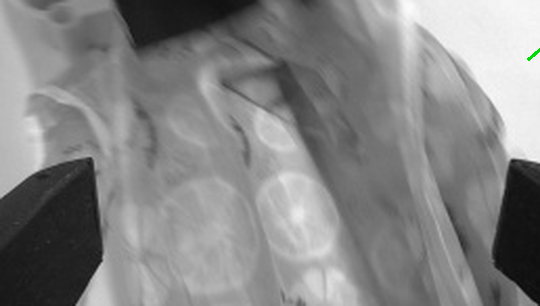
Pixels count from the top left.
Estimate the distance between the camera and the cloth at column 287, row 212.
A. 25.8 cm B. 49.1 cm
A.
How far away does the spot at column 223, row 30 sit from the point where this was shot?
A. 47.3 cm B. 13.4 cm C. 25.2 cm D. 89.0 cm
C.
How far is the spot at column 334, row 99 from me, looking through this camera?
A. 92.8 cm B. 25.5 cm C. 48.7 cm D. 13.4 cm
B.
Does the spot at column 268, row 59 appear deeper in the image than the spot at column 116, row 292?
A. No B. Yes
B.
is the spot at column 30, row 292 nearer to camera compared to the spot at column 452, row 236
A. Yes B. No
A.
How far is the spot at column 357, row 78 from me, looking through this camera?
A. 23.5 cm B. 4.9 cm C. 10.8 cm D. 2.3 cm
A.
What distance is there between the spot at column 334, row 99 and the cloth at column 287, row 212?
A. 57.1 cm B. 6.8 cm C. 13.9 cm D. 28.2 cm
B.
